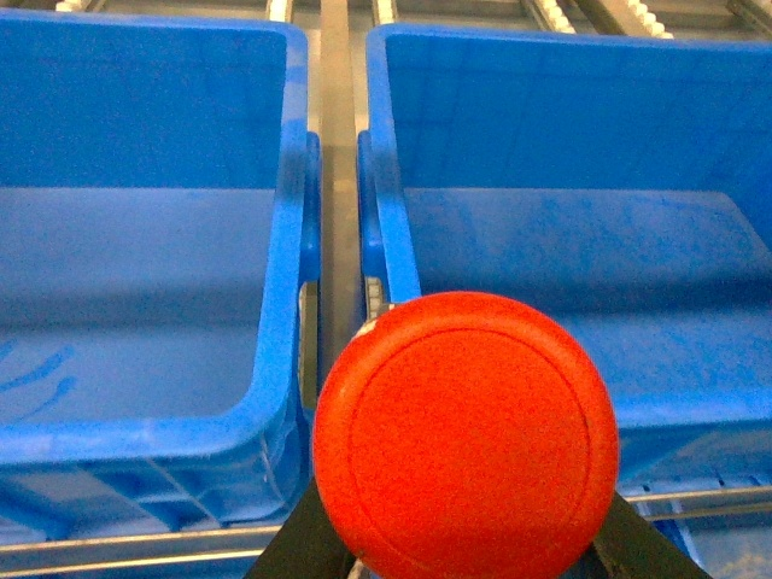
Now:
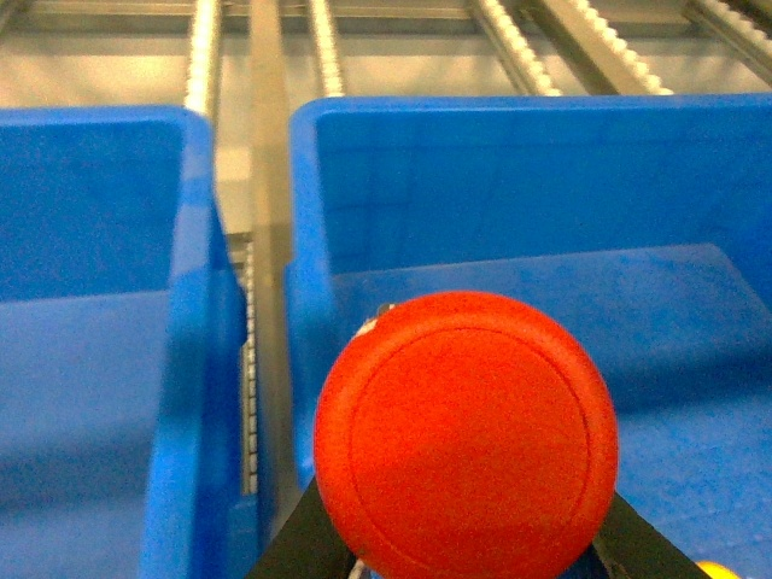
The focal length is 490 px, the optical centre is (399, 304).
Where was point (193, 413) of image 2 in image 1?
[299, 198]
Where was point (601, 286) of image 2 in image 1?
[615, 217]
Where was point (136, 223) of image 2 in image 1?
[238, 121]
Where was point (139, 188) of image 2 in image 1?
[245, 89]
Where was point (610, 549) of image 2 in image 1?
on the gripper
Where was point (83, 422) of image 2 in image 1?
[184, 277]
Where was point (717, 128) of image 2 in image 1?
[720, 71]
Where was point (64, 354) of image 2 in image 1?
[170, 228]
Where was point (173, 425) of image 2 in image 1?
[286, 201]
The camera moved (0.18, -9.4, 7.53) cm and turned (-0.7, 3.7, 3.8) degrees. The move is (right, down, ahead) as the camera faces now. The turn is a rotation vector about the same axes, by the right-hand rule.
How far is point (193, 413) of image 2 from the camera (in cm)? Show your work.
In image 1: (299, 198)
Lens distortion: small
Corrected for the turn = (299, 198) rotated by (0.7, -3.7, -3.8) degrees = (258, 198)
Disparity in y = 198 − 413 = -215 px
Pixels from centre = 198 − 304 = -106 px
Depth = (focal length × move down − pixels from centre × move ahead) ÷ disparity = (490 × (-9.4) − (-106) × 7.53) ÷ (-215) = (-4606 − (-798.18)) ÷ (-215) = -3807.82 ÷ (-215) = 17.7 cm
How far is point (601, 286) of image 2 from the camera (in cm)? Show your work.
In image 1: (615, 217)
Lens distortion: small
Corrected for the turn = (615, 217) rotated by (0.7, -3.7, -3.8) degrees = (572, 200)
Disparity in y = 200 − 286 = -86 px
Pixels from centre = 200 − 304 = -104 px
Depth = (focal length × move down − pixels from centre × move ahead) ÷ disparity = (490 × (-9.4) − (-104) × 7.53) ÷ (-86) = (-4606 − (-783.12)) ÷ (-86) = -3822.88 ÷ (-86) = 44.5 cm
